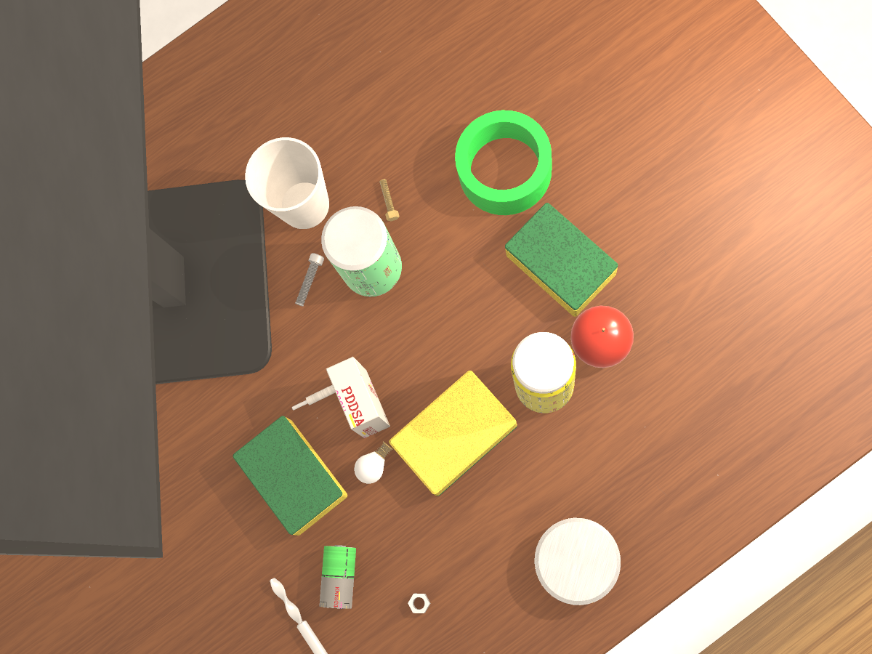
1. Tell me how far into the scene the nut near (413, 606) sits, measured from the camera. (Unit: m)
Depth: 1.18 m.
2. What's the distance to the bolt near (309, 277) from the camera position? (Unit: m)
Depth: 1.26 m.
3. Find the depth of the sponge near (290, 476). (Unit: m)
Its depth is about 1.19 m.
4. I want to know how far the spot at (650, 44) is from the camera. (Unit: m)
Estimated at 1.29 m.
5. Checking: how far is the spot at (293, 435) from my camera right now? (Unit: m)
1.20 m, roughly.
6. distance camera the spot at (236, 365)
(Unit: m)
Its depth is about 1.25 m.
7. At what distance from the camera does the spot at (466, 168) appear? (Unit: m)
Its depth is about 1.23 m.
